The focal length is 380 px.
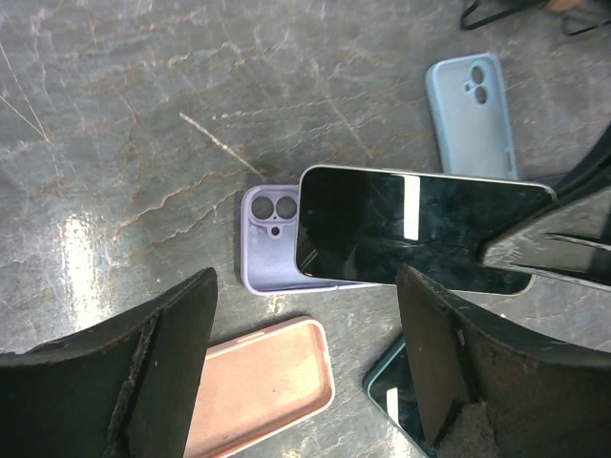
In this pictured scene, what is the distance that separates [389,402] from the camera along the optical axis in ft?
1.014

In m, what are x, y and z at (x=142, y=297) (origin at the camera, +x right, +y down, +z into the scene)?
(-0.107, 0.042, 0.236)

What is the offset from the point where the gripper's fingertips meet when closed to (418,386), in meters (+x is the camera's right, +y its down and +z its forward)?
(0.037, 0.032, -0.028)

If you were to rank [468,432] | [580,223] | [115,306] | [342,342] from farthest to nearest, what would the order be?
1. [342,342]
2. [115,306]
3. [580,223]
4. [468,432]

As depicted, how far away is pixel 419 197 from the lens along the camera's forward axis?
21.1 centimetres

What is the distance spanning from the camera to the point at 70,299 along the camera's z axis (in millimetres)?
220

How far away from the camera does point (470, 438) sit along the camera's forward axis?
8.3 centimetres

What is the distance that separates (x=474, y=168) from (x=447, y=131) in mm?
49

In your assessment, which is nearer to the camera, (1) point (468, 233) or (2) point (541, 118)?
(1) point (468, 233)

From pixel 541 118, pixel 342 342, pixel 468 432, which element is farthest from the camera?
pixel 541 118

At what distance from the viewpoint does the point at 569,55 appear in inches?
14.95

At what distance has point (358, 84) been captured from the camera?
0.936 ft

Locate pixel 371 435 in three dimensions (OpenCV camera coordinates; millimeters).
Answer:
(52, 175, 317)

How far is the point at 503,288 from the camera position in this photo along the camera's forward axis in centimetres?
22.6

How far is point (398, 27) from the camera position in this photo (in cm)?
29.5

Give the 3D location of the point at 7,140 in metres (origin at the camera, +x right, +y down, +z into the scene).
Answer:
(-0.166, -0.049, 0.202)

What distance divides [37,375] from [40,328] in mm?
205

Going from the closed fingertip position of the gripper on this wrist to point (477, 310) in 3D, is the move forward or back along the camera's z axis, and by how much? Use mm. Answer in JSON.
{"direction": "back", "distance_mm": 49}

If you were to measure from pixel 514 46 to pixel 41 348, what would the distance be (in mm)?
416

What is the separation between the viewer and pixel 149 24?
22.5 centimetres

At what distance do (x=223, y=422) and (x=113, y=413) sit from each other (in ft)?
0.698

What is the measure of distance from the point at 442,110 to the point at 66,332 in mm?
312

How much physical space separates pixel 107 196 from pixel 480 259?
225 millimetres

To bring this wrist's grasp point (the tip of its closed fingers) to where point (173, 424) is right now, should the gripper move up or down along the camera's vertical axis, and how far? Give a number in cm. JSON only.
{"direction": "down", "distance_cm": 3.5}

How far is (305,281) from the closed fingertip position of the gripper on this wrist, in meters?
0.131

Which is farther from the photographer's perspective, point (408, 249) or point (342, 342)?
point (342, 342)

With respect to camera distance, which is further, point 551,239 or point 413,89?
point 413,89
